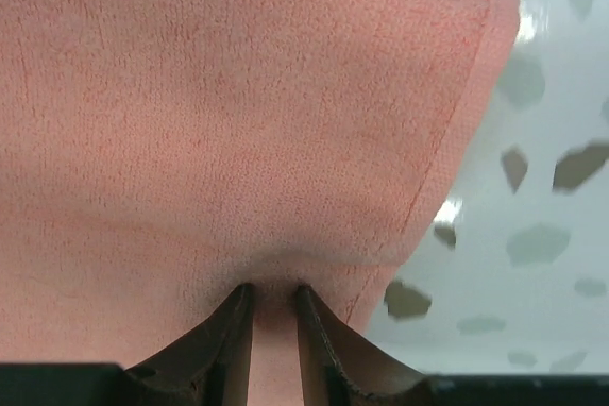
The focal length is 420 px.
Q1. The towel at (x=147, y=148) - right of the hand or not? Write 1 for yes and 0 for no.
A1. 0

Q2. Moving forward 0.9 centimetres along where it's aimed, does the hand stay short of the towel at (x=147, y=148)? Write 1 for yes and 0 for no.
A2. 1

